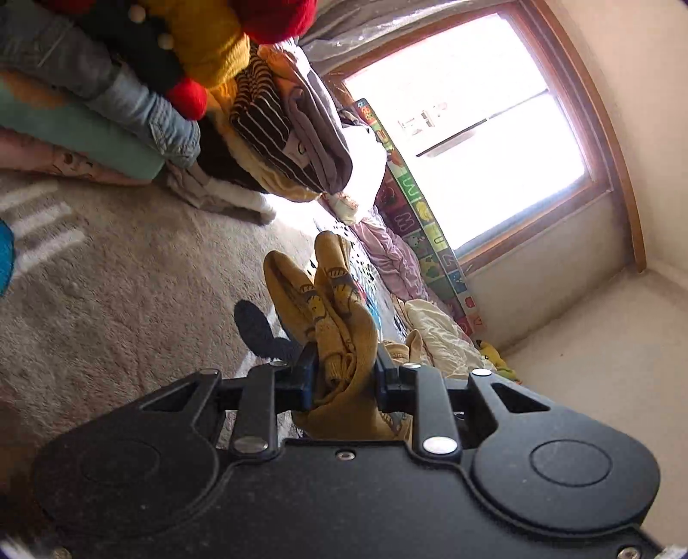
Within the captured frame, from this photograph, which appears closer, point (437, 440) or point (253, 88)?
point (437, 440)

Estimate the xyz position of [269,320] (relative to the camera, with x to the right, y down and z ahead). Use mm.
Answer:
(-93, 53, 384)

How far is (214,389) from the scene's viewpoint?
8.4 centimetres

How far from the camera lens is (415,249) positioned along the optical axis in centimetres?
199.4

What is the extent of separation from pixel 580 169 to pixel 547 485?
2.614 meters

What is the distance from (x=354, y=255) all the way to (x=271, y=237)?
64.9 cm

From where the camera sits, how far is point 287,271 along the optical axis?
0.162 m

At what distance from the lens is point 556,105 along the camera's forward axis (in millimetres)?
1678

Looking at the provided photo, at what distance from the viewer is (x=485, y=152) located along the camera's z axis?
6.127ft

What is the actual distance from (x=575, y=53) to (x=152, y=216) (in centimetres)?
245.0

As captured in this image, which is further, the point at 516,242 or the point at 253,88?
the point at 516,242

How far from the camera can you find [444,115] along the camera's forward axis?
1808 millimetres

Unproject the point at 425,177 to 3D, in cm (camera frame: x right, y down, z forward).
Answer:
(50.8, -63.7, 194.2)

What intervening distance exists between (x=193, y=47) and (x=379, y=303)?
3.475 feet

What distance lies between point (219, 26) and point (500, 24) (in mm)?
2411

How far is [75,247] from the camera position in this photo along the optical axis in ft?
0.544

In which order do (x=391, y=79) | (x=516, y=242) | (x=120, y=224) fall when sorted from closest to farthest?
(x=120, y=224) < (x=391, y=79) < (x=516, y=242)

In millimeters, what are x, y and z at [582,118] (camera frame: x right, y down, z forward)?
(1669, -1119, 1591)

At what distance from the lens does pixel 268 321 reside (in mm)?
379

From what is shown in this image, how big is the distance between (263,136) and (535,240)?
2.123m

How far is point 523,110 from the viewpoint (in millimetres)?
1732

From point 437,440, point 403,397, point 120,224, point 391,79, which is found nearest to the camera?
point 437,440

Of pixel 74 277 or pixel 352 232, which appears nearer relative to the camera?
pixel 74 277
